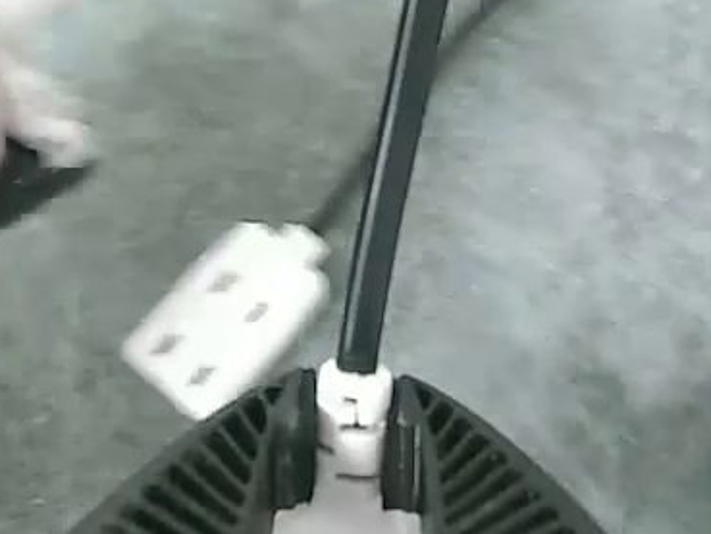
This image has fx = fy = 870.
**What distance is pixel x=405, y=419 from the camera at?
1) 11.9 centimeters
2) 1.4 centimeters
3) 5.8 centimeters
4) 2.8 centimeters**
1

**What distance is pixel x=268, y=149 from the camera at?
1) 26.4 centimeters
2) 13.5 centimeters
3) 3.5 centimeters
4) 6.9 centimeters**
1

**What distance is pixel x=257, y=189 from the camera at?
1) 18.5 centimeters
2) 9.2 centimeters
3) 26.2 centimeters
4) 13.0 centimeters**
3

